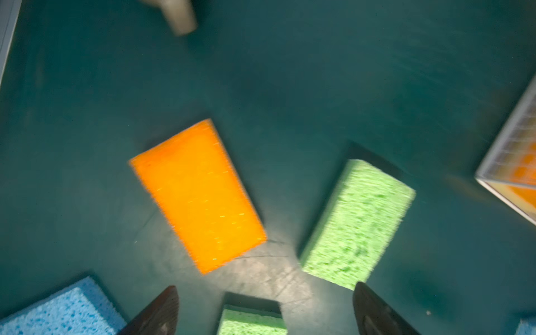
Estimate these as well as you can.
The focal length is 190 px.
[request] If the orange sponge at pixel (185, 171) is to end up where the green sponge at pixel (371, 199) is now, must it go left or right in the camera view?
[reply] Right
[request] If the gripper needs to retreat from the blue sponge at pixel (77, 311), does it go left or right from the camera's viewpoint?
[reply] Right
[request] Moving the blue sponge at pixel (77, 311) away from the photo's centre by pulling: which side is the puller on, left or right?
[reply] Left
[request] Suppose the image were accidentally flipped top-to-bottom. On which side of centre would the green sponge at pixel (371, 199) then be, right or left?
[reply] Right
[request] If y coordinates were measured upward from the bottom edge of the photo, which of the green sponge at pixel (371, 199) or the blue sponge at pixel (77, 311) would have the larger y?
[reply] The green sponge
